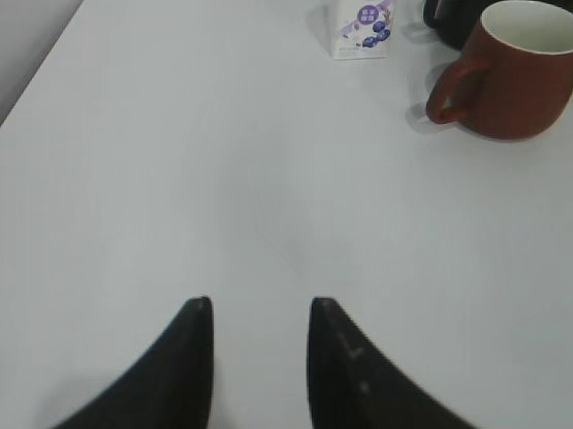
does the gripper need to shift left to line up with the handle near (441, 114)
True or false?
False.
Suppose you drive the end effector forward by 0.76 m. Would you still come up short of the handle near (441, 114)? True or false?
False.
